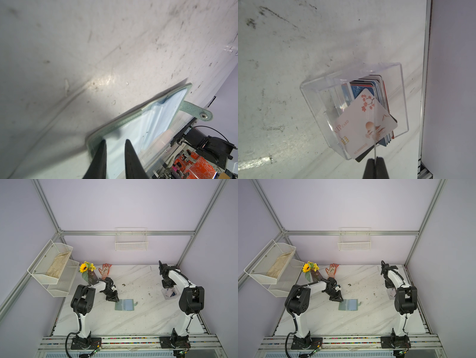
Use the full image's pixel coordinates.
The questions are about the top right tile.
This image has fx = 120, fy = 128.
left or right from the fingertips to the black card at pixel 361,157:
left
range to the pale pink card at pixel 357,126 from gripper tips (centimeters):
6.0
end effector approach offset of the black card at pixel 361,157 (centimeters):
4.8
